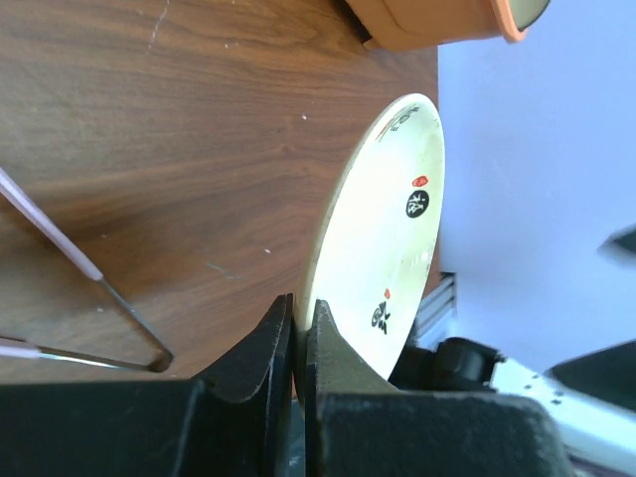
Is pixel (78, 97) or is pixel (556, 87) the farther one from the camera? Farther: pixel (556, 87)
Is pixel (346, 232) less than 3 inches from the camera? No
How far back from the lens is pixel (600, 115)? Estimated at 23.0 inches.
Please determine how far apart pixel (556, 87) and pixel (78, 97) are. My estimate is 26.1 inches.
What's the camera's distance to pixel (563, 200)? It's roughly 25.0 inches from the lens.
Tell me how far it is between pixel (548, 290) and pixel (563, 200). 6.3 inches
